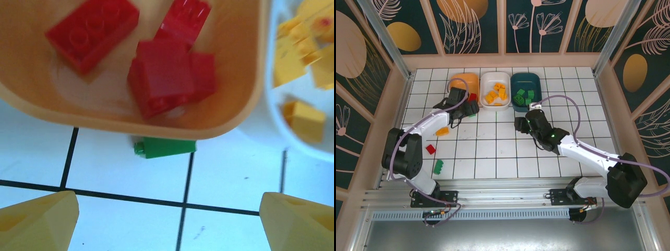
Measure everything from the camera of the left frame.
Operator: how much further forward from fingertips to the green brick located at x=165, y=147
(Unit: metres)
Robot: 0.061 m
